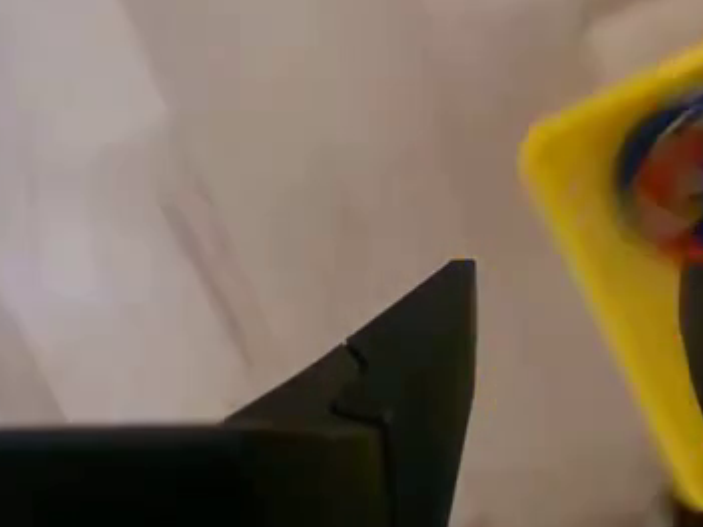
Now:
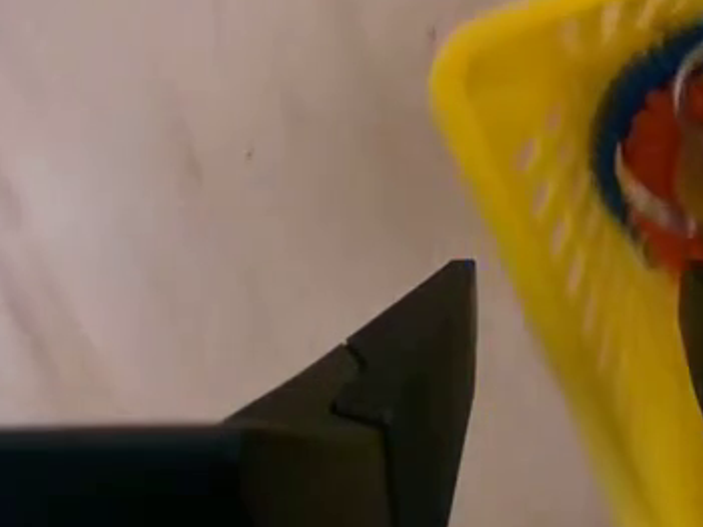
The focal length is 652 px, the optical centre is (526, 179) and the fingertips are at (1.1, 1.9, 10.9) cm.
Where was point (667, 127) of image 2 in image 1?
[662, 168]
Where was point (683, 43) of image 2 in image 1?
[668, 115]
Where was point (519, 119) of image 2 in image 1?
[569, 172]
